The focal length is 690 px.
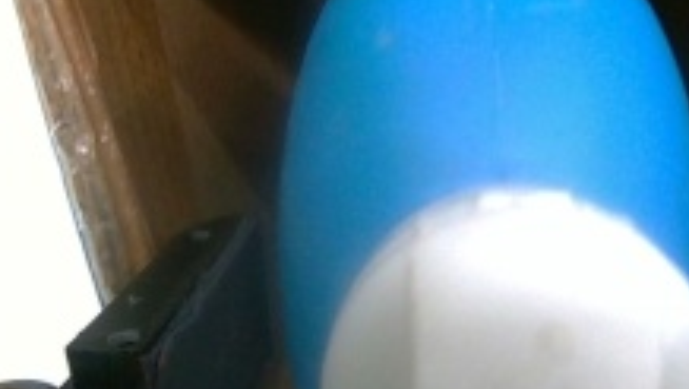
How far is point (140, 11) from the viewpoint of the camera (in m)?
0.107

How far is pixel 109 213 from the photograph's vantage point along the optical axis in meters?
0.091

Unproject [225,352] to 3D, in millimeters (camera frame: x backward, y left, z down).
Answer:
(-81, 13, 18)

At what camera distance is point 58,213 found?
11.38 inches

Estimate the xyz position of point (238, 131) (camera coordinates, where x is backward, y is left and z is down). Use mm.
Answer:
(-143, 21, -13)

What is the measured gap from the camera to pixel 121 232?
9.1 cm

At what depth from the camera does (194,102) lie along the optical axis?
0.401ft

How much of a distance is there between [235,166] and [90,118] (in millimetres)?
49

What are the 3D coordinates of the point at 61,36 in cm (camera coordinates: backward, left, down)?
(-8.7, 3.3, -1.9)

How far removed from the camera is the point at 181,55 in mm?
120

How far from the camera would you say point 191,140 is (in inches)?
4.68

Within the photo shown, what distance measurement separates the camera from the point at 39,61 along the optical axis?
0.086 metres

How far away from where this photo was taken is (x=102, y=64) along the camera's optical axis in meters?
0.094
